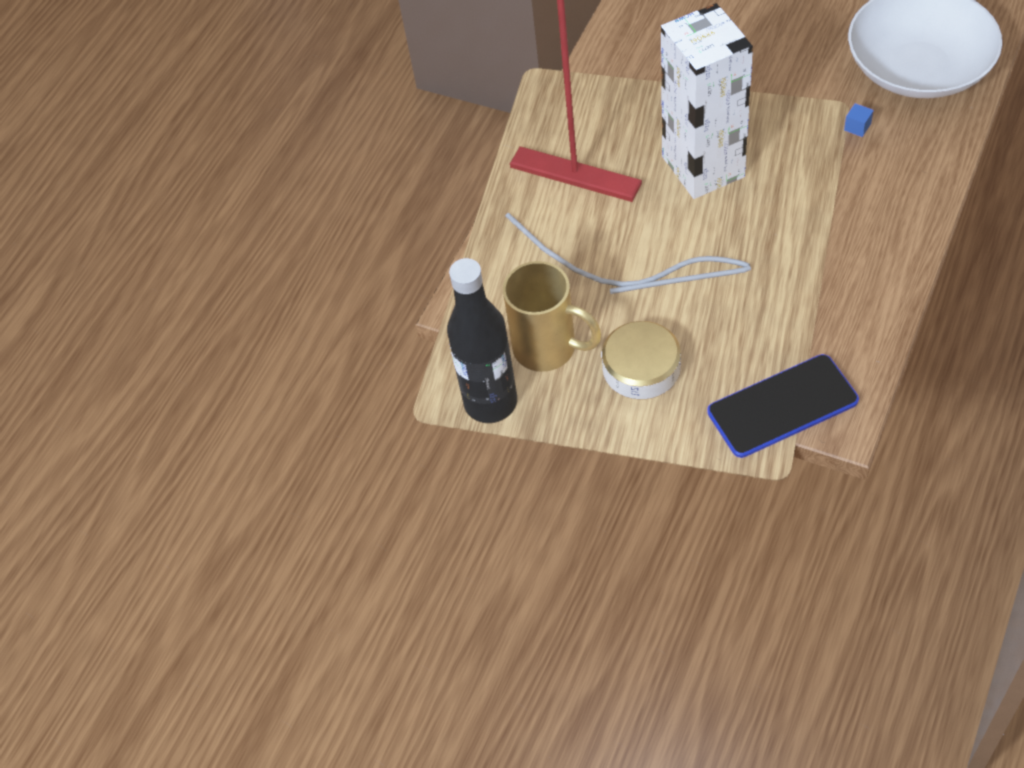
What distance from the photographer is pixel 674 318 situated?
1619 mm

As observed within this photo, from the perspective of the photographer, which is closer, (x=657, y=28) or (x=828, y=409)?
(x=828, y=409)

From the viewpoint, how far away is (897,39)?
1.818 meters

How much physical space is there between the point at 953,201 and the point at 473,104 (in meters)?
1.280

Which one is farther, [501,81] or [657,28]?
[501,81]

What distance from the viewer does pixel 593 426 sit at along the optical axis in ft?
5.091

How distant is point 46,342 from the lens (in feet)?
8.359

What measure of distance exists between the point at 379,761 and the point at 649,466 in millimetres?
620

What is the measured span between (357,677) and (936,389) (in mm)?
1022

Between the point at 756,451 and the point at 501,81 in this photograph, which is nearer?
the point at 756,451

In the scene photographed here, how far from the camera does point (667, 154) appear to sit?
1730 millimetres

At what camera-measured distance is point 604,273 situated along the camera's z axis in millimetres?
1663

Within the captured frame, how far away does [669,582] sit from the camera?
218.5 centimetres

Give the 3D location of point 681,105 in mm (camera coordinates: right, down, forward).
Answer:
(190, -311, 1619)

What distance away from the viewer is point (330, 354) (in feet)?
8.124

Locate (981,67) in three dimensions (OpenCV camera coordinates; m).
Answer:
(0.570, -0.384, 1.757)

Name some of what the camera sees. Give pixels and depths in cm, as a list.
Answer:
- bowl [925,45]: 180.9 cm
- box [705,99]: 157.9 cm

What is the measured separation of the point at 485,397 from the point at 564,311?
0.123 m
